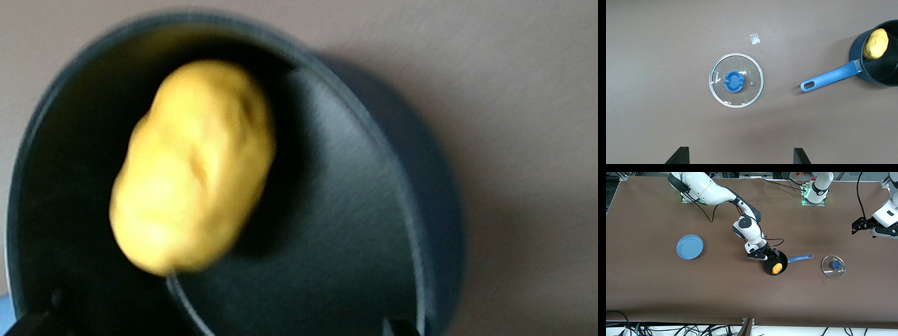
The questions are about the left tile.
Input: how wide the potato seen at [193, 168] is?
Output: 61 mm
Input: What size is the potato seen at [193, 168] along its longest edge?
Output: 94 mm
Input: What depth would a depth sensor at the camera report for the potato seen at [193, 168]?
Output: 223 mm
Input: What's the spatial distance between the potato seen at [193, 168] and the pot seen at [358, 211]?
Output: 74 mm
